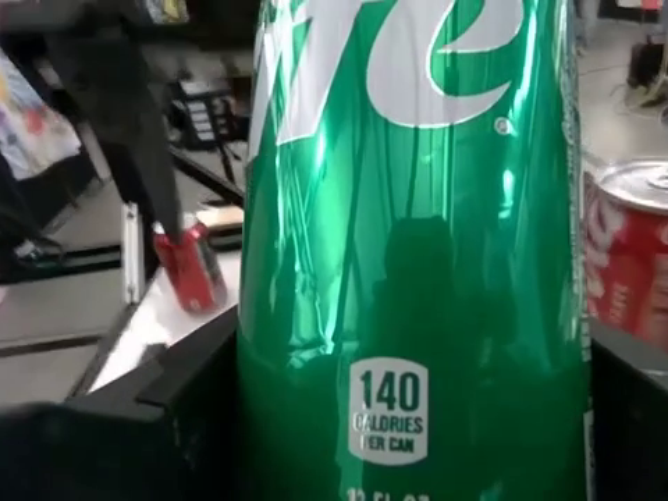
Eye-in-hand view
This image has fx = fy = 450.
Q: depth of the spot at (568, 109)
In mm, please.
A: 72 millimeters
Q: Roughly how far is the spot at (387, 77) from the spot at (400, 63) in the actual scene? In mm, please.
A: 3 millimeters
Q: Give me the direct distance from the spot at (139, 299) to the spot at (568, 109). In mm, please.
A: 684 millimeters
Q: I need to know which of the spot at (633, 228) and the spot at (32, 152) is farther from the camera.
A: the spot at (32, 152)
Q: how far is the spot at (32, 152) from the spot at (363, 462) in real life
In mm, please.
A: 3412 millimeters
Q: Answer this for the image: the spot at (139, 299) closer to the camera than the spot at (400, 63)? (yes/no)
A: no
